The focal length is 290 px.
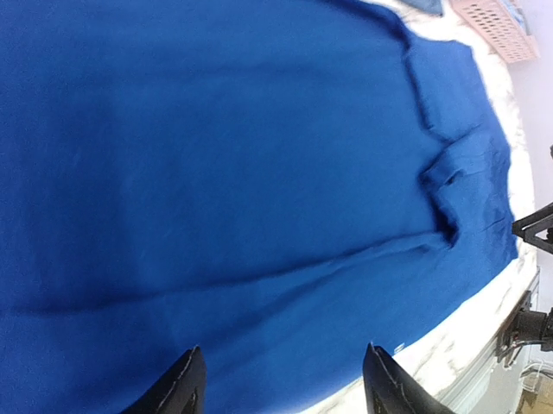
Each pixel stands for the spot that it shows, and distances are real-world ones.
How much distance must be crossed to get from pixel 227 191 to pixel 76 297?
0.336 feet

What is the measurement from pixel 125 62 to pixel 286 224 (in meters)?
0.139

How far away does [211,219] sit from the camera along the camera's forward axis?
0.517 ft

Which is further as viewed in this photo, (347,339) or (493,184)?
(493,184)

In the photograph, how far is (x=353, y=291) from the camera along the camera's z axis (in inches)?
7.84

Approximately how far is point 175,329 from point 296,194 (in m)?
0.109

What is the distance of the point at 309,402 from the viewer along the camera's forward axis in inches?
7.15

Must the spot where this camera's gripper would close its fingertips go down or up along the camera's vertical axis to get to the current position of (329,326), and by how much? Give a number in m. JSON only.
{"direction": "down", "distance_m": 0.025}

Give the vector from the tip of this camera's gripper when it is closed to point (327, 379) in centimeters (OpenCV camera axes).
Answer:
(3.3, 6.9, 9.5)

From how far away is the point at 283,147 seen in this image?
7.13 inches

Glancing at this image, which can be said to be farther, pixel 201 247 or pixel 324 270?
pixel 324 270

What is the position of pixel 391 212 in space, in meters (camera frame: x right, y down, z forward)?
(0.089, 0.000, 0.224)

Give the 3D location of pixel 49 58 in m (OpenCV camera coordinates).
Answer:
(-0.132, -0.088, 0.113)

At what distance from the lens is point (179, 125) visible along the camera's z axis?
15.1cm

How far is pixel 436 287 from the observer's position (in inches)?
9.91

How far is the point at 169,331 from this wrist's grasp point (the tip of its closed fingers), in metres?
0.080

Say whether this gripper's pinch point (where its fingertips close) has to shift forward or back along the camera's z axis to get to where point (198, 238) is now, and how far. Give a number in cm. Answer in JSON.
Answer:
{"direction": "forward", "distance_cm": 6.1}

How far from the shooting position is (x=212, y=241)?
0.158m

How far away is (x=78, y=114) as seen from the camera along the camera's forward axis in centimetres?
12.3

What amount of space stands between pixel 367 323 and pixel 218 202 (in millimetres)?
143

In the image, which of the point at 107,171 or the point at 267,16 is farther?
the point at 267,16

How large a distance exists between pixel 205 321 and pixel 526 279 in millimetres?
629

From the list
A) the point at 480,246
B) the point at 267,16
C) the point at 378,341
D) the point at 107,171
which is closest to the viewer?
the point at 107,171

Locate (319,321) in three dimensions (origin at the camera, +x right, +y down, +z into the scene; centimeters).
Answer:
(2.5, 7.3, 18.5)

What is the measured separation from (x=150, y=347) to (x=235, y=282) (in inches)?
2.43

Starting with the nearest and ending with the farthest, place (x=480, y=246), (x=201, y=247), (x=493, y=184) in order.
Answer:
1. (x=201, y=247)
2. (x=480, y=246)
3. (x=493, y=184)

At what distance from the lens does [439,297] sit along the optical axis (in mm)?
255
